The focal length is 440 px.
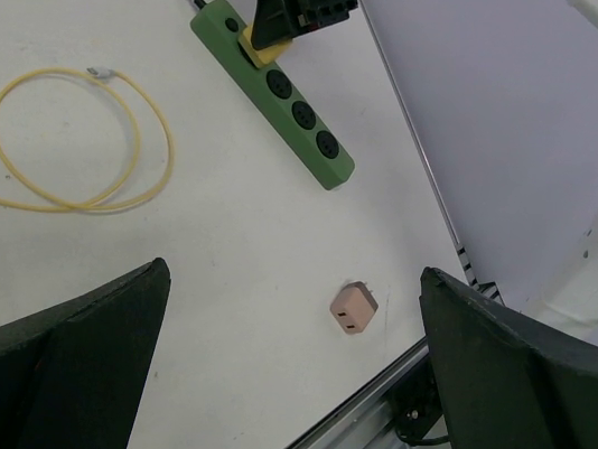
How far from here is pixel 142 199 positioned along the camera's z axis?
14.81 inches

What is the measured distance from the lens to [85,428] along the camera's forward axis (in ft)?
0.319

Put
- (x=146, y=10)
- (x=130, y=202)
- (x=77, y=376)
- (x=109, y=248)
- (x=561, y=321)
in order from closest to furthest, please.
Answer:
(x=77, y=376)
(x=109, y=248)
(x=130, y=202)
(x=561, y=321)
(x=146, y=10)

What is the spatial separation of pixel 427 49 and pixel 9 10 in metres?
0.645

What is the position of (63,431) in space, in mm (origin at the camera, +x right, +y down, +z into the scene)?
(-47, 42, 89)

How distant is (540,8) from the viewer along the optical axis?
0.648 m

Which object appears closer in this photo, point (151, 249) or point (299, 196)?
point (151, 249)

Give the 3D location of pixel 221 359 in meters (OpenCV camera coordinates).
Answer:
(-0.067, 0.117, 0.380)

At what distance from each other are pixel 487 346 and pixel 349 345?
0.416 meters

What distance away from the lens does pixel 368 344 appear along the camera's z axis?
0.515 metres

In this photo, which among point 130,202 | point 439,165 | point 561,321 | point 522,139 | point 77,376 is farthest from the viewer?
point 439,165

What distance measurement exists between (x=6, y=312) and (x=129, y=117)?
0.189m

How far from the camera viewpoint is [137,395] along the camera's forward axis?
126 mm

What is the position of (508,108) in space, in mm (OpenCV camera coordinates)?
(345, -191, 705)

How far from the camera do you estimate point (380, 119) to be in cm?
69.3

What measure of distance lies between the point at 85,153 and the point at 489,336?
1.140 feet

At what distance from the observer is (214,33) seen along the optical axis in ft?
1.532

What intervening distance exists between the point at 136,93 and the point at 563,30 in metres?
0.613

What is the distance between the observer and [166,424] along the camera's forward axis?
333 millimetres

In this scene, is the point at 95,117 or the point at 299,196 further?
the point at 299,196

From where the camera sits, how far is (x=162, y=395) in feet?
1.109

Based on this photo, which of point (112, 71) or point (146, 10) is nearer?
point (112, 71)

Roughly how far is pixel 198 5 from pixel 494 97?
49.6 centimetres
